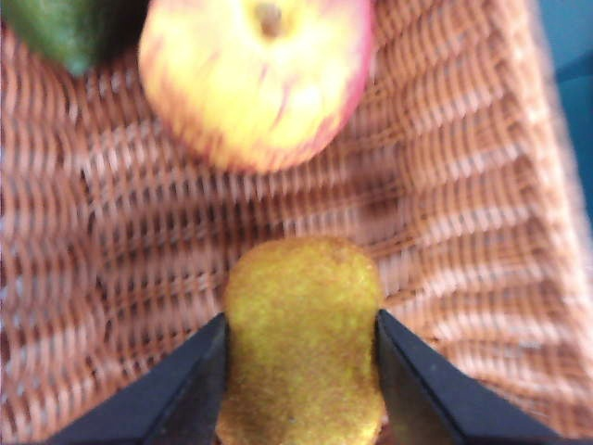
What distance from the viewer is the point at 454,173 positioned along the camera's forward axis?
0.525ft

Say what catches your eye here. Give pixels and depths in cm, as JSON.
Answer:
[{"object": "golden oval fruit", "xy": [301, 371], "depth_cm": 11.0}, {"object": "basket", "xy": [464, 233], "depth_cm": 16.0}, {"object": "red-yellow apple", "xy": [254, 74], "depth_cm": 11.1}, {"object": "green fruit", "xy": [65, 27], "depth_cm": 13.3}]

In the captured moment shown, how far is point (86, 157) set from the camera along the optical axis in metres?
0.167

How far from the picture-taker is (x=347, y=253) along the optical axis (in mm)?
122

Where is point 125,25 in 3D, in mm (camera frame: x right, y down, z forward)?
(-61, -68, 146)

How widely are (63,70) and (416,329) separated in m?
0.177

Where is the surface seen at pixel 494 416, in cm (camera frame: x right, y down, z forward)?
(3.2, 3.3, 7.2)

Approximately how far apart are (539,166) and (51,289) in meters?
0.166

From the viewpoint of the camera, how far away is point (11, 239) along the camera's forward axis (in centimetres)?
13.4

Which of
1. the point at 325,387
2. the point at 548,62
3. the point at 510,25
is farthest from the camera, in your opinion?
the point at 548,62

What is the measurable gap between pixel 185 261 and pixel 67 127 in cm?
6.8

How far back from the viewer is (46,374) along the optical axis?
137 mm

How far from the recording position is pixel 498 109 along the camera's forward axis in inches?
5.57

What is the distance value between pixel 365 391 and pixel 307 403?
0.016 m

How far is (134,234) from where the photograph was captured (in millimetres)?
169

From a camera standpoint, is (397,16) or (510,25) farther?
(397,16)

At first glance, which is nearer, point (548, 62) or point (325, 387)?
point (325, 387)

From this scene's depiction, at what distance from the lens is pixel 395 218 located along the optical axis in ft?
0.603
